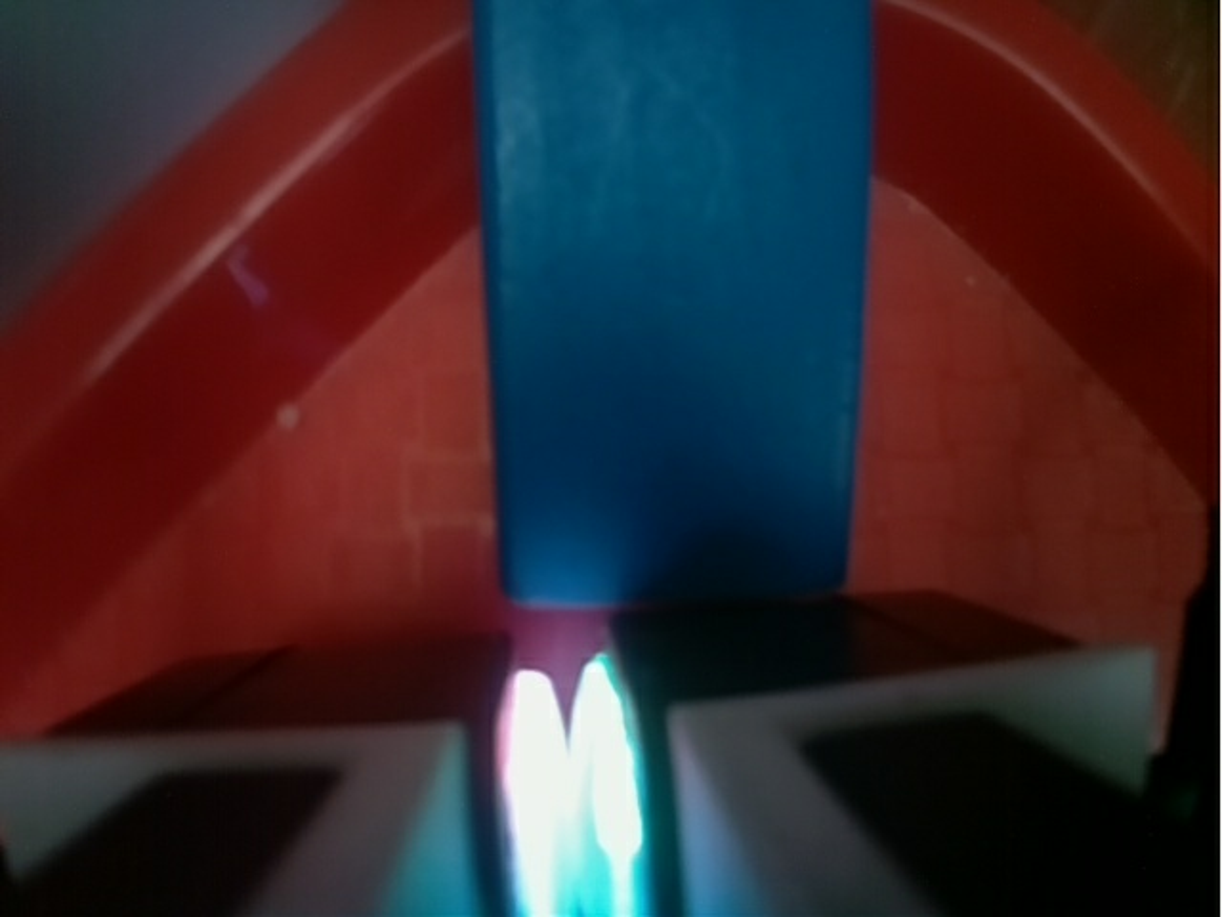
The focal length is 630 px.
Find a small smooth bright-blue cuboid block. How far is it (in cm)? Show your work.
Position in the image: (676, 144)
Edges: (489, 301), (862, 301)
Size in pixels = 862 − 489 = 373 px
Real size ≈ 2.8 cm
Depth = focal length × real size / size in pixels = 630 × 2.8 / 373 = 4.7 cm
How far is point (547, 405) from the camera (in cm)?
4.8
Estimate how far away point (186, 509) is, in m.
0.066
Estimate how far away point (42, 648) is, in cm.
6.4
